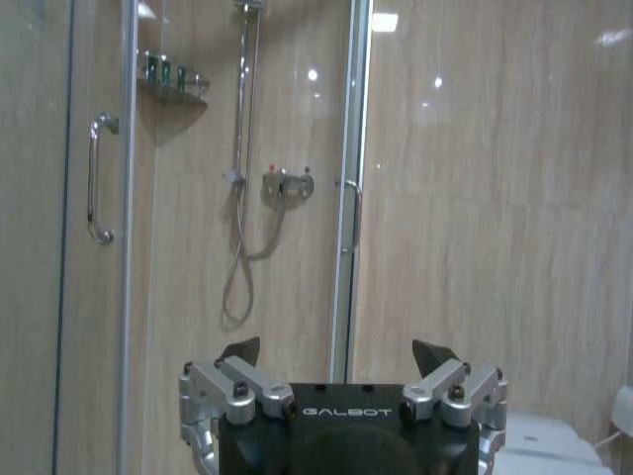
**Question:** Give the range difference of the point at [220, 280] relative to the point at [129, 83]. Give it in m. No need to be exact.
**Answer:** 0.7

**Question:** Given the point at [309, 279] and the point at [336, 295], return the one closer to the camera.
**Answer:** point at [336, 295]

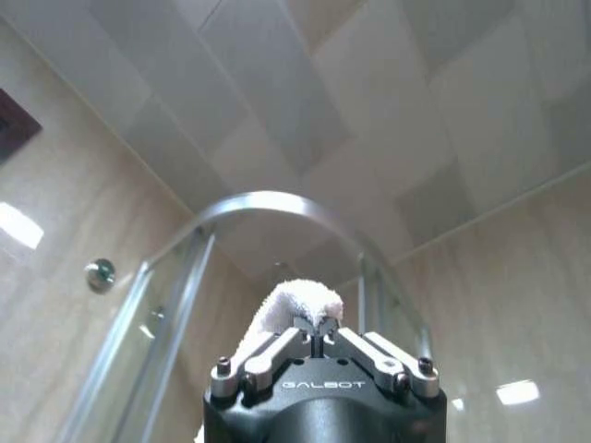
**Question:** Give the range difference of the point at [519, 75] relative to the point at [4, 338]. Give it in m. No need to be exact.
**Answer:** 0.2

**Question:** Given the point at [498, 99] and the point at [97, 104], return the one closer to the camera.
**Answer:** point at [498, 99]

